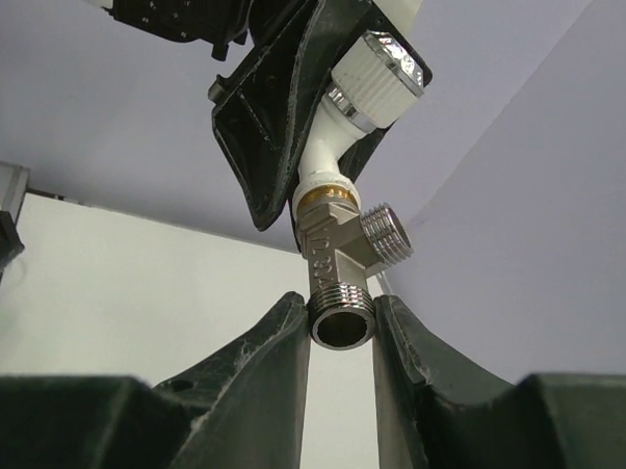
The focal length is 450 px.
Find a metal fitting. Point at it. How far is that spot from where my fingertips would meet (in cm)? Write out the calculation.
Where the fingertips would meet: at (341, 302), depth ≈ 14.9 cm
Metal fitting: at (354, 243), depth ≈ 14.5 cm
Ahead = object depth - fingertip depth = 14.5 - 14.9 = -0.4 cm
Right of the fingertips ≈ 0.4 cm
Down from the fingertips ≈ -1.9 cm
Straight-line distance = √(ahead² + right² + down²) = √((-0.4)² + 0.4² + (-1.9)²) = 2.0 cm
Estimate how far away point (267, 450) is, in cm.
7.5
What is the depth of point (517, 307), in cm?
78.6
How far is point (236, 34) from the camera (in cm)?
30.0
